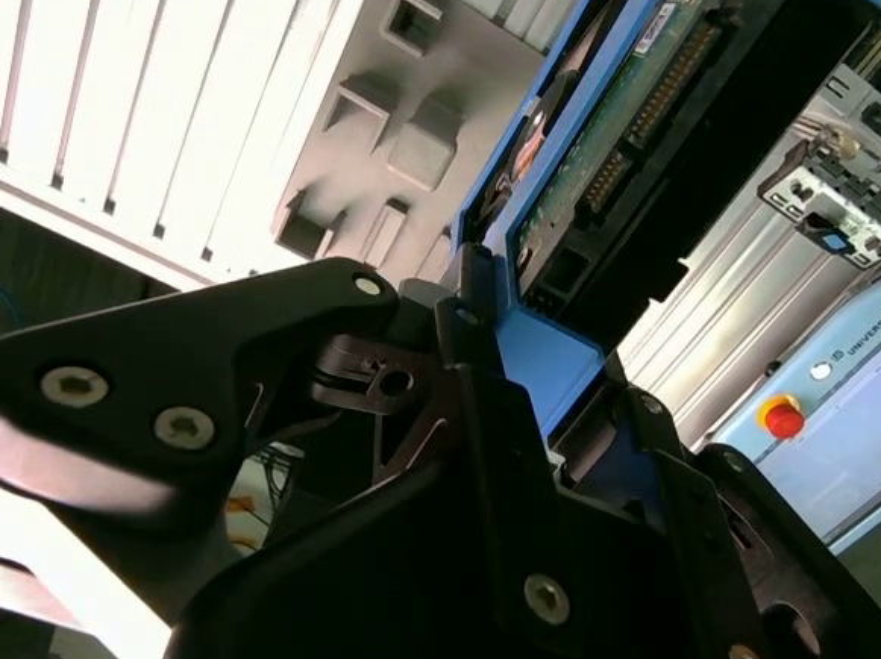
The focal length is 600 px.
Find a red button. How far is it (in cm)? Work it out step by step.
Position in the image: (783, 421)
Endpoints: (768, 410), (798, 430)
Apparent size = sqrt((798 - 768)^2 + (430 - 410)^2) = 36 px
Physical size ≈ 3.0 cm
Distance = focal length * physical size / apparent size = 600 * 3.0 / 36 = 50.0 cm
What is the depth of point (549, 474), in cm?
8.6
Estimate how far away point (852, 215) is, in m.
0.332
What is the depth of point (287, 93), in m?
0.427
